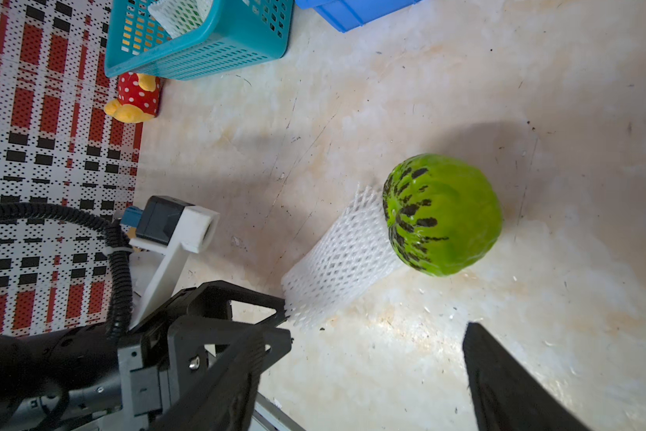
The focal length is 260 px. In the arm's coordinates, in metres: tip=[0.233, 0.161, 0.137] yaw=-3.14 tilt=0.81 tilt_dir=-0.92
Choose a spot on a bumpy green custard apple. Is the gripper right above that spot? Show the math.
Bumpy green custard apple: at (440, 202)
Where the gripper would land: (451, 289)
Error right in the image: about 0.014 m, after correcting for the viewing angle (in raw pixels, the point is left of the landing spot)
Error up in the image: about 0.055 m
Image right, in the arm's axes = (cos(yaw), sin(yaw)) = (cos(-3.14), sin(-3.14)) = (-1.000, -0.002)
Image up, in the arm's axes = (-sin(yaw), cos(yaw)) = (0.002, -1.000)
Move = error right * image right + error up * image up = 0.014 * (-1.000, -0.002) + 0.055 * (0.002, -1.000) = (-0.014, -0.055) m
Goal = tip + move = (0.233, 0.161) + (-0.014, -0.055) = (0.219, 0.106) m
Distance to move = sqrt((-0.014)^2 + (-0.055)^2) = 0.057 m
Lined up (within 0.02 m)? 0.057 >= 0.02, so no
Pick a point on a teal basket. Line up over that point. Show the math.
Teal basket: at (242, 36)
Where the gripper would land: (451, 289)
Error right in the image: about -0.187 m
Error up in the image: about 0.231 m
Image right, in the arm's axes = (cos(yaw), sin(yaw)) = (cos(-3.14), sin(-3.14)) = (-1.000, -0.002)
Image up, in the arm's axes = (-sin(yaw), cos(yaw)) = (0.002, -1.000)
Move = error right * image right + error up * image up = -0.187 * (-1.000, -0.002) + 0.231 * (0.002, -1.000) = (0.187, -0.231) m
Goal = tip + move = (0.233, 0.161) + (0.187, -0.231) = (0.420, -0.070) m
Distance to move = sqrt(0.187^2 + (-0.231)^2) = 0.297 m
Lined up before the move (within 0.02 m)? 0.297 >= 0.02, so no
